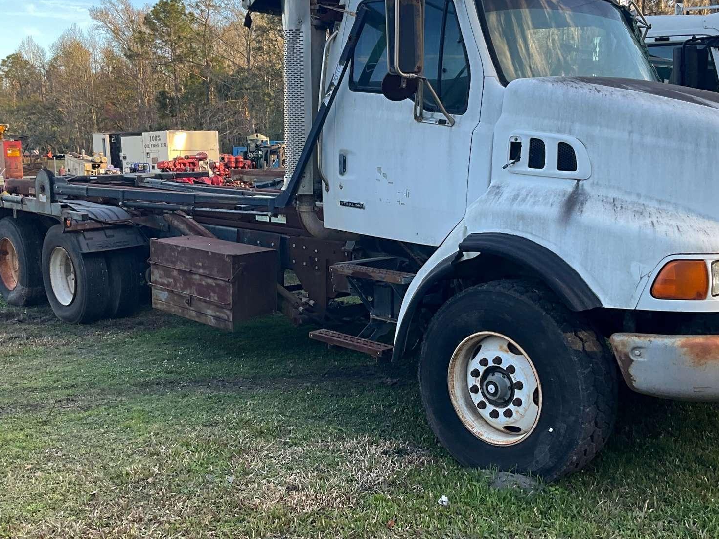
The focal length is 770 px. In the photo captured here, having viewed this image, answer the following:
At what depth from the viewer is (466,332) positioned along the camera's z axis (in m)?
4.04

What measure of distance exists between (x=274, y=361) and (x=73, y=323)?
2796mm

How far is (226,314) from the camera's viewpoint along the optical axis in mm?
6030

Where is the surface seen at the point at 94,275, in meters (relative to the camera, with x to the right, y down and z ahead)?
(-2.68, 0.05, 7.86)

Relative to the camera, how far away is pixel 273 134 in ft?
172

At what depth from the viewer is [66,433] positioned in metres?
4.99

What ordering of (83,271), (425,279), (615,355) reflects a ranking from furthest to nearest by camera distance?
(83,271) → (425,279) → (615,355)

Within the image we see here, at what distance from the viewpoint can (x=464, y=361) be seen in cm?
416

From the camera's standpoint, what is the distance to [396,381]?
5.89 m

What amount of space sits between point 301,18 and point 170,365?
3.10 m

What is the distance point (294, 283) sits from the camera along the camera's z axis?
631cm

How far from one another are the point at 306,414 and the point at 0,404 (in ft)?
7.41

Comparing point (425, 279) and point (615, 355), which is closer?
point (615, 355)

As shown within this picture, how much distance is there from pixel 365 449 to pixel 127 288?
4.42 m

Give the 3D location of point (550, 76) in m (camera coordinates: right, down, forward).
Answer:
(1.07, -1.09, 4.24)

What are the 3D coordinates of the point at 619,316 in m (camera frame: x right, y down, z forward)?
(1.31, 0.23, 3.81)

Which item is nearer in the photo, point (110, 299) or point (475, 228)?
point (475, 228)

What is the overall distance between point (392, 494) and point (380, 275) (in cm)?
153

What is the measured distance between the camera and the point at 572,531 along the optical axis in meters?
3.45

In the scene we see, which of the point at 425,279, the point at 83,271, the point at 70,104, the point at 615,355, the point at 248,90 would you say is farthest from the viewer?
the point at 70,104

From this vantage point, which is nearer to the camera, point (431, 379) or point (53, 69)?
point (431, 379)

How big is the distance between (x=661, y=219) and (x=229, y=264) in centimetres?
347

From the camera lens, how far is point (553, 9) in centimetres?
451
